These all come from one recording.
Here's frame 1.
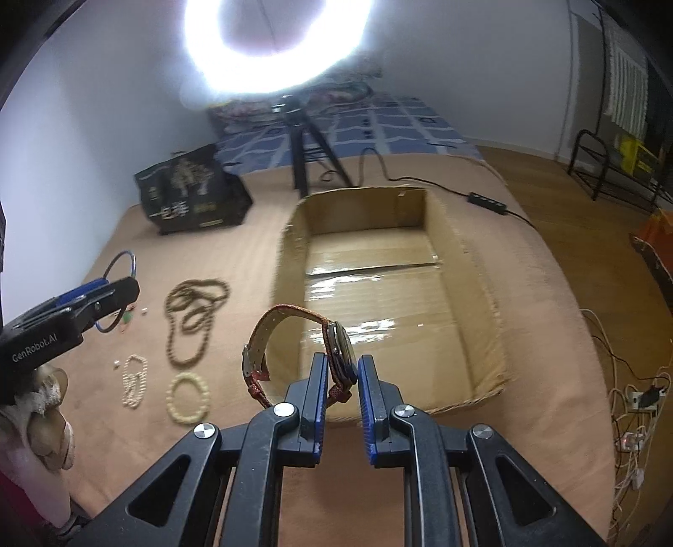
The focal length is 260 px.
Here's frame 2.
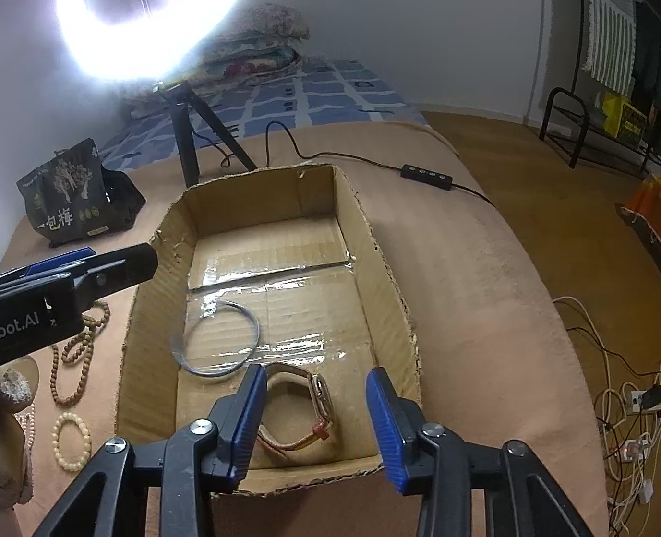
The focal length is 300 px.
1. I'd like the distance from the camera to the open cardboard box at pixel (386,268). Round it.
Roughly 18 cm
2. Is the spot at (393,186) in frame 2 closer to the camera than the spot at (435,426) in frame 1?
No
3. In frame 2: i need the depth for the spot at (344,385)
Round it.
Roughly 19 cm
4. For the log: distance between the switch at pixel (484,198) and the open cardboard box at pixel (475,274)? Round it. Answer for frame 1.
Roughly 24 cm
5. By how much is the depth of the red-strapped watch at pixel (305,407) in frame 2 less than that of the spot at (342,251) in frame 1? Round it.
14 cm
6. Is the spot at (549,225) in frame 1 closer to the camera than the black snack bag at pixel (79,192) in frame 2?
No
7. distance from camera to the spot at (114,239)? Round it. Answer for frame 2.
Roughly 34 cm
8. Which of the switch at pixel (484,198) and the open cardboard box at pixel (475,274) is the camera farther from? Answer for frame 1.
The switch
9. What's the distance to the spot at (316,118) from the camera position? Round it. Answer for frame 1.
Roughly 88 cm
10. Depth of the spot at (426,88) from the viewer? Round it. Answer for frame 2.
Roughly 138 cm
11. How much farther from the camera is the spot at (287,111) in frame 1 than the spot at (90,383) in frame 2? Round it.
11 cm
